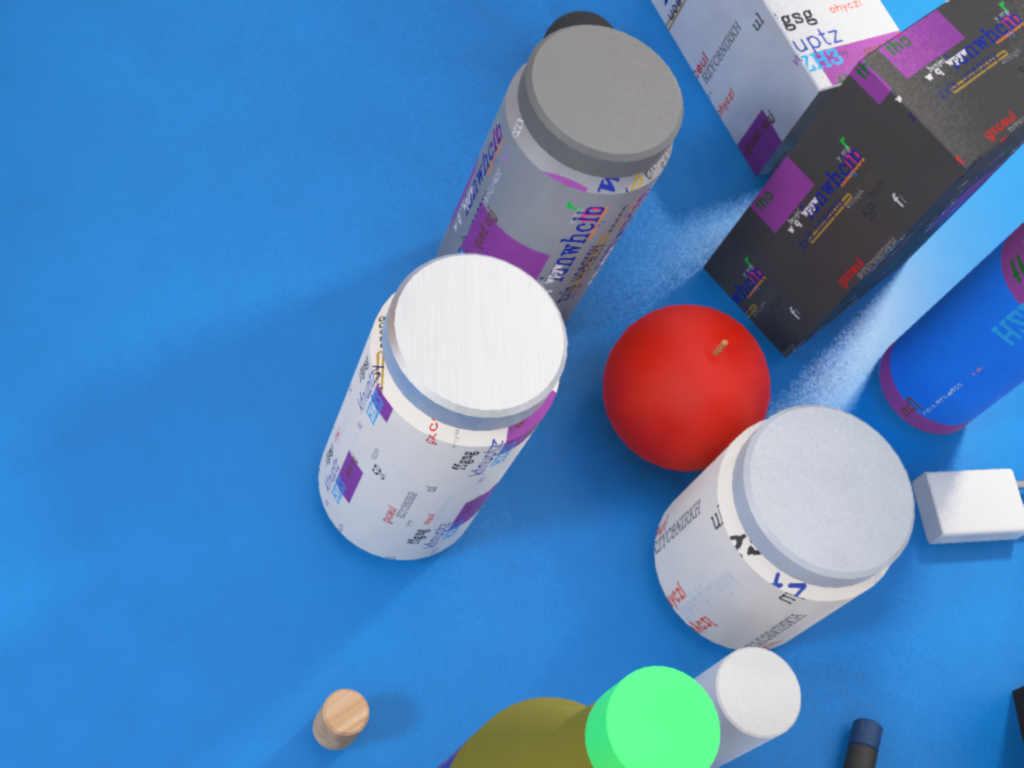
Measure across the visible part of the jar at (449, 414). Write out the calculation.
True size ~ 6.6 cm
Endpoints: (362, 355), (513, 458)
Apparent size = sqrt((513 - 362)**2 + (458 - 355)**2) = 183 px
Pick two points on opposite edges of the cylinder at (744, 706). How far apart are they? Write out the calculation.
True size ~ 3.4 cm
Endpoints: (721, 661), (763, 743)
Apparent size = sqrt((763 - 721)**2 + (743 - 661)**2) = 92 px
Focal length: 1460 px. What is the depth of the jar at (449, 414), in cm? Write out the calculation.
Distance from the camera = focal length * true size / apparent size = 1460 * 6.6 / 183 = 52.7 cm
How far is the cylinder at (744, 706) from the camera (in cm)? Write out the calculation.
Distance from the camera = focal length * true size / apparent size = 1460 * 3.4 / 92 = 54.0 cm
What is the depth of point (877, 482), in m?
0.571
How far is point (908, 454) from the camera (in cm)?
70.1
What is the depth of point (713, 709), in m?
0.366
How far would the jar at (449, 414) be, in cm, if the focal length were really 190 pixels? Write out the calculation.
Distance from the camera = focal length * true size / apparent size = 190 * 6.6 / 183 = 6.9 cm
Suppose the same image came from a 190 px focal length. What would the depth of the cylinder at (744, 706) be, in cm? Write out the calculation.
Distance from the camera = focal length * true size / apparent size = 190 * 3.4 / 92 = 7.0 cm
